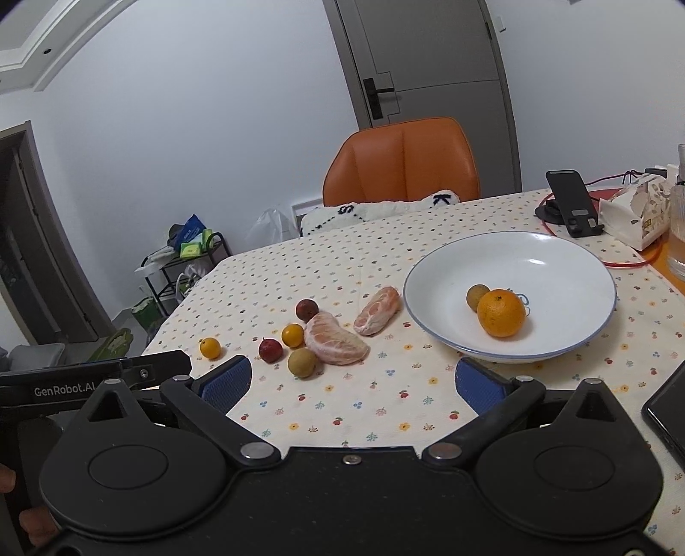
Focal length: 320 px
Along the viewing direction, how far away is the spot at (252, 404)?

0.27 m

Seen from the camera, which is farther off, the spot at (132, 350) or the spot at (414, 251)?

The spot at (132, 350)

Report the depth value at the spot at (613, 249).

0.32 m

